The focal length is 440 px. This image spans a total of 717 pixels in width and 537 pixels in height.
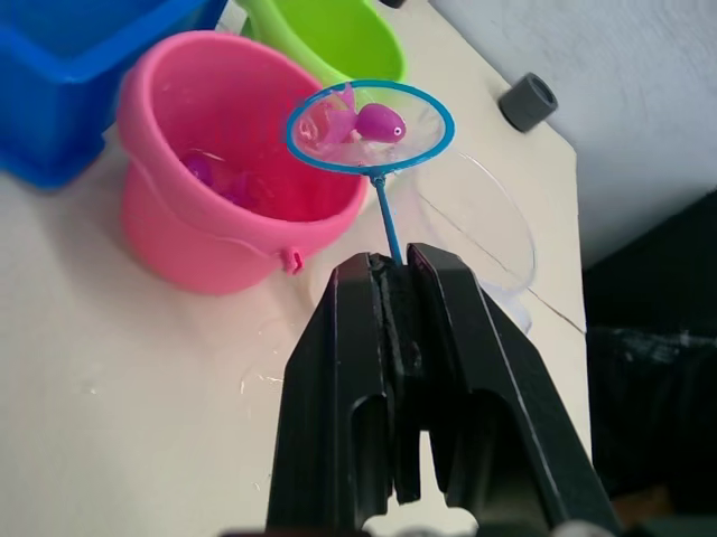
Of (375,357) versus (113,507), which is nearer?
(375,357)

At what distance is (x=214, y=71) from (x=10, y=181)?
0.114 metres

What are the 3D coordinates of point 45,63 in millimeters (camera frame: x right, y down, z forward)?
(-121, -77, 166)

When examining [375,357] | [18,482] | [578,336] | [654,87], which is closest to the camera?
[375,357]

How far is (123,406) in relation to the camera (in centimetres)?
19.8

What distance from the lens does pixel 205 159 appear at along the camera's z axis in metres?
0.256

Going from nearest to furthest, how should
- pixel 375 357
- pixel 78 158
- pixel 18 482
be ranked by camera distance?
pixel 375 357, pixel 18 482, pixel 78 158

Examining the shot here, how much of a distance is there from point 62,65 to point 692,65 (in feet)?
2.450

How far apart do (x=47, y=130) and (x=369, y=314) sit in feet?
0.652

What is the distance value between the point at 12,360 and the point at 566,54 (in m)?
0.718

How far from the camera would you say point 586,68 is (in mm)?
635

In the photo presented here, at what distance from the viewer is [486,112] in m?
0.608

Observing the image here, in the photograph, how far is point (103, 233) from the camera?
22.7cm

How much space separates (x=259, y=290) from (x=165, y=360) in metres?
0.067

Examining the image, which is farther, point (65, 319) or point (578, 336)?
point (578, 336)

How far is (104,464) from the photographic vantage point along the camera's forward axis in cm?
18.4

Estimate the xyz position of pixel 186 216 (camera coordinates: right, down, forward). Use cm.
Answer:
(-6.9, -1.9, 17.3)

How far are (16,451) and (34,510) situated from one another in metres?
0.024

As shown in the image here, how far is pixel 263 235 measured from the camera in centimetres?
17.6

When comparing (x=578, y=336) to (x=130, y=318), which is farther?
(x=578, y=336)

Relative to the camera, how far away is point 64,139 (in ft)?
0.669

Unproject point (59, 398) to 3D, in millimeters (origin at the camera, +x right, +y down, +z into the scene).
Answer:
(-129, 58, 186)

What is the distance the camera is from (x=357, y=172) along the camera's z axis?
0.187 metres
